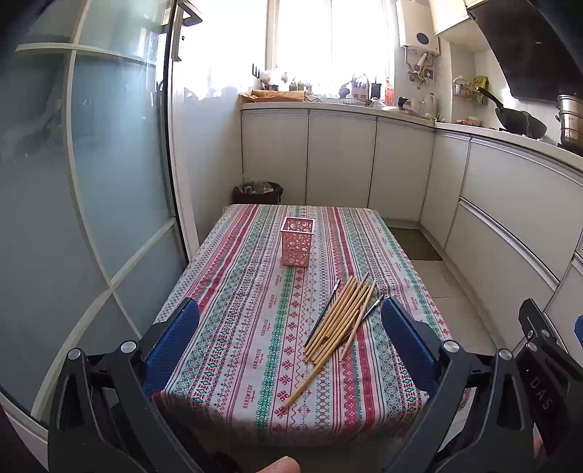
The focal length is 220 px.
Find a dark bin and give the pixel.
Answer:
(258, 193)

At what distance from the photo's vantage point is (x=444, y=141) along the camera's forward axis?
991 mm

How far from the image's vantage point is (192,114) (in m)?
0.659

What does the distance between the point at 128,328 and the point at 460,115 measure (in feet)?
6.880

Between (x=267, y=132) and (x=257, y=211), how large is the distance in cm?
64.2

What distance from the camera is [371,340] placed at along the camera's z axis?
1.164 feet

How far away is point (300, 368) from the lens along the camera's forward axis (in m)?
0.309

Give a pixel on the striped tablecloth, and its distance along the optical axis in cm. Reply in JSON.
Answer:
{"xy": [248, 328], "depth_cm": 38.0}

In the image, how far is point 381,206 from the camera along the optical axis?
1.373m

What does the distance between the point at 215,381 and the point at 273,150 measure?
1232 mm

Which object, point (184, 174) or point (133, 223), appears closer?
point (133, 223)

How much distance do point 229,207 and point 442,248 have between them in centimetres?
118.8

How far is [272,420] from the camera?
226 millimetres

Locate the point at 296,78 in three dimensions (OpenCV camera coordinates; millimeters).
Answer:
(36, -1311, 1500)

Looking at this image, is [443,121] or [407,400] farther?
[443,121]

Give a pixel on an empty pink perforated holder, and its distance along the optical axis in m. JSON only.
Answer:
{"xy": [297, 246], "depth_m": 0.526}

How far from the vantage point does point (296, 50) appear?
1.434m

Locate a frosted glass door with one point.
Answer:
[91,182]

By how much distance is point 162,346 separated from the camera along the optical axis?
2.91 inches

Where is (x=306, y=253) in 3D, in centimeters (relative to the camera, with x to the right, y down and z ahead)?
(3.6, 3.6, 53.2)

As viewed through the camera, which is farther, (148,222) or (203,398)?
(148,222)
